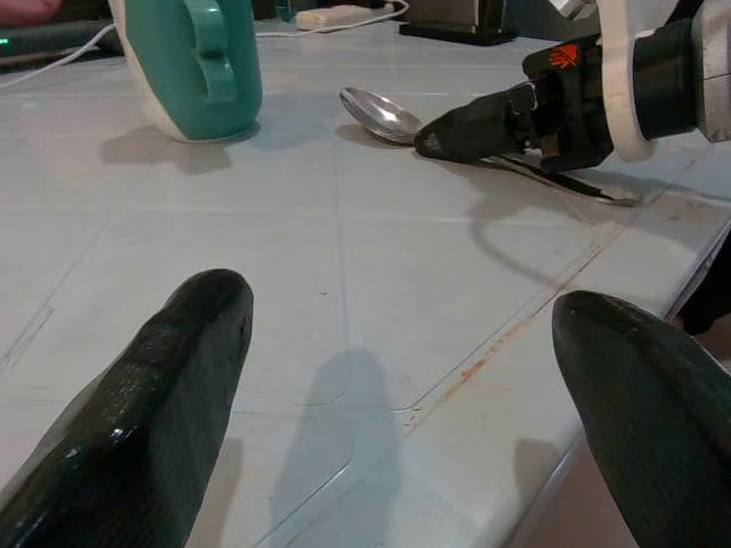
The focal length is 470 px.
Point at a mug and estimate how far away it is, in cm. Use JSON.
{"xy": [193, 67], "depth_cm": 24.6}
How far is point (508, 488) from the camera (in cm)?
11.3
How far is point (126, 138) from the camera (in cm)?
31.8
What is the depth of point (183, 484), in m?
0.07
